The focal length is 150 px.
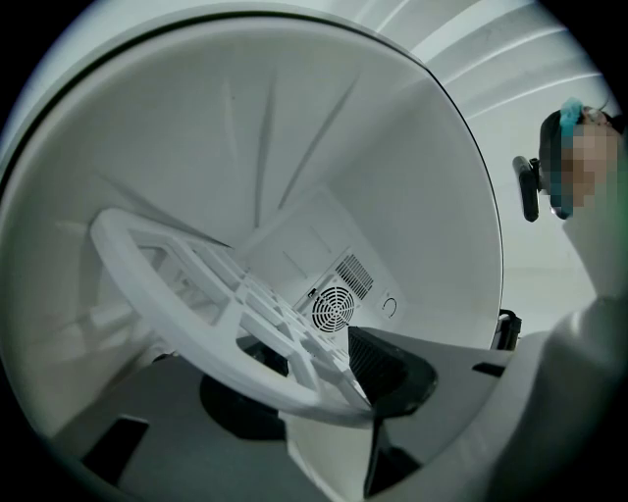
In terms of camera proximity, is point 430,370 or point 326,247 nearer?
point 430,370

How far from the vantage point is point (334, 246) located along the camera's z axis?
0.277 meters

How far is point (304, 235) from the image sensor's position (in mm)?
262

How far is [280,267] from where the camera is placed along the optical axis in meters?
0.249

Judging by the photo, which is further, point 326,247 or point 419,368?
point 326,247

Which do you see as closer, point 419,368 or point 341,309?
point 419,368

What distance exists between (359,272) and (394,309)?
0.462 ft

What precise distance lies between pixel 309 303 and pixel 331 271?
2.82 inches

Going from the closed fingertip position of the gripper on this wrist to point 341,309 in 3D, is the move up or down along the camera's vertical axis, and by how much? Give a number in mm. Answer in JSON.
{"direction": "down", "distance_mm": 58}

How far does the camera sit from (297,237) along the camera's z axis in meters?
0.257

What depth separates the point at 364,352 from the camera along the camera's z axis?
0.074 m

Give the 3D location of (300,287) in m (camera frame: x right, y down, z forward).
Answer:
(-0.028, 0.064, 0.258)

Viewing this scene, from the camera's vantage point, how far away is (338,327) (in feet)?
0.885

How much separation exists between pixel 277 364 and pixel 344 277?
22.6 cm

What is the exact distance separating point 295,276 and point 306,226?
0.300ft

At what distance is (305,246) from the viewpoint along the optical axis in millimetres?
262

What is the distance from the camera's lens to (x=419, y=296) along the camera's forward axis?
0.276 metres

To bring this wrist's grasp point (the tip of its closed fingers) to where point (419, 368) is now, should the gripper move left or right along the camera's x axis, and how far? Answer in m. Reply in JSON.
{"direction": "right", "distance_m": 0.033}

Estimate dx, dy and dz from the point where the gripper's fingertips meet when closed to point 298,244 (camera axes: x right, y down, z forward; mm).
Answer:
(-39, -67, 149)

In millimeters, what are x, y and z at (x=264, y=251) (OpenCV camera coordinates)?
(-87, -1, 240)

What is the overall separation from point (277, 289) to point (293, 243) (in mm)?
85

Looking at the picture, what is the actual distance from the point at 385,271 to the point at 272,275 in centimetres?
23.5

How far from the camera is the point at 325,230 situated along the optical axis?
0.894ft

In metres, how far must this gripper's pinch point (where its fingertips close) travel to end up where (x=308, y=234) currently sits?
0.177

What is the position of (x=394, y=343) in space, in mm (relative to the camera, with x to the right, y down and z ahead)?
(40, 47, 63)
